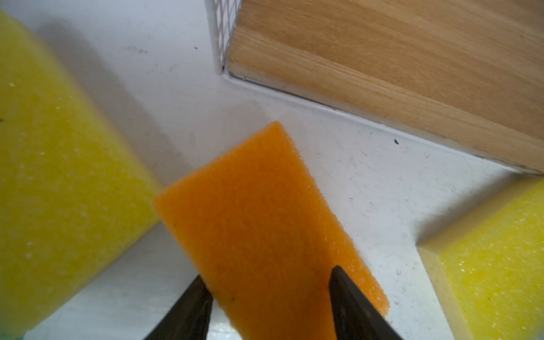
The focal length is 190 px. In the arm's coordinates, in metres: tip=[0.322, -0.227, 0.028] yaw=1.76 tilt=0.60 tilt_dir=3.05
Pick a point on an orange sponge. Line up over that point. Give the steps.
Orange sponge: pixel (250, 218)
Where the gripper would land: (269, 276)
Gap right in the image ≈ -0.011 m
Gap up in the image ≈ 0.029 m
Image right, in the arm's axes = (cos(yaw), sin(yaw)) = (cos(1.76), sin(1.76)) = (-0.188, 0.982)
Image up, in the arm's axes = (-sin(yaw), cos(yaw)) = (-0.982, -0.188)
Move = gap right · image right + gap up · image up = -0.011 · (-0.188, 0.982) + 0.029 · (-0.982, -0.188) = (-0.026, -0.016) m
New position = tip + move = (0.322, -0.227) + (-0.026, -0.016) = (0.296, -0.243) m
Distance to move = √((-0.026)² + (-0.016)²) = 0.031 m
Lined up to begin with (within 0.02 m)? 0.031 ≥ 0.02, so no
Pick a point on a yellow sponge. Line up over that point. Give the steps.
Yellow sponge: pixel (482, 259)
Where the gripper would land: (269, 276)
Gap right in the image ≈ 0.129 m
Gap up in the image ≈ 0.000 m
Image right, in the arm's axes = (cos(yaw), sin(yaw)) = (cos(1.76), sin(1.76)) = (-0.188, 0.982)
Image up, in the arm's axes = (-sin(yaw), cos(yaw)) = (-0.982, -0.188)
Move = gap right · image right + gap up · image up = 0.129 · (-0.188, 0.982) + 0.000 · (-0.982, -0.188) = (-0.024, 0.127) m
New position = tip + move = (0.322, -0.227) + (-0.024, 0.127) = (0.298, -0.100) m
Distance to move = √((-0.024)² + 0.127²) = 0.129 m
Lined up to begin with (within 0.02 m)? 0.129 ≥ 0.02, so no
